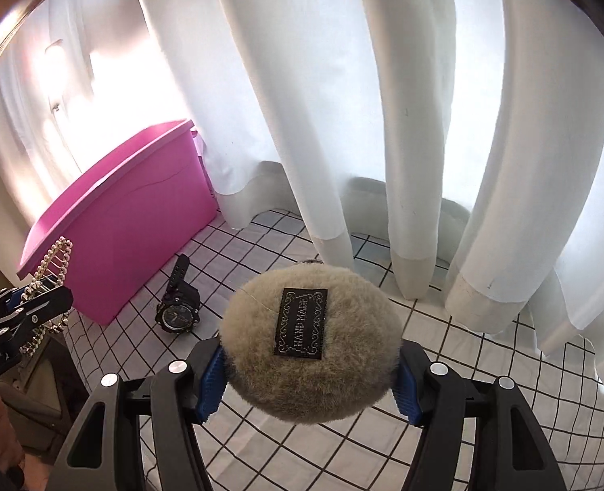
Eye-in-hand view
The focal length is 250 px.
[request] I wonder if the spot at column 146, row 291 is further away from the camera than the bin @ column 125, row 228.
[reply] yes
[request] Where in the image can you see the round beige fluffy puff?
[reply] column 311, row 341
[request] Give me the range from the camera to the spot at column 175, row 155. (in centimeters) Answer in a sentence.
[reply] That's 31.0 cm.
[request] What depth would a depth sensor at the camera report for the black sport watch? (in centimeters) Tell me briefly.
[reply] Estimated at 25.8 cm.
